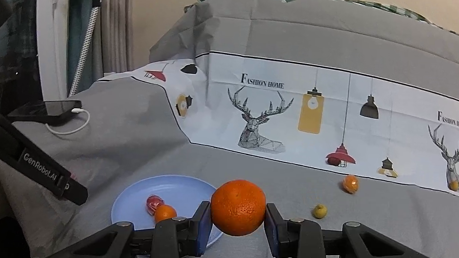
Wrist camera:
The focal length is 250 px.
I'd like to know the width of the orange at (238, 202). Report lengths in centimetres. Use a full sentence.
A grasp on the orange at (238, 202) requires a jaw opening of about 2.9 centimeters.
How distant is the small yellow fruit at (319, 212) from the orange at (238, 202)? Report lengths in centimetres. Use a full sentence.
The estimated distance from the small yellow fruit at (319, 212) to the orange at (238, 202) is 35.4 centimeters.
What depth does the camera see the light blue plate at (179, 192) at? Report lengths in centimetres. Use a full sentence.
From the lens, the light blue plate at (179, 192) is about 47.0 centimeters away.
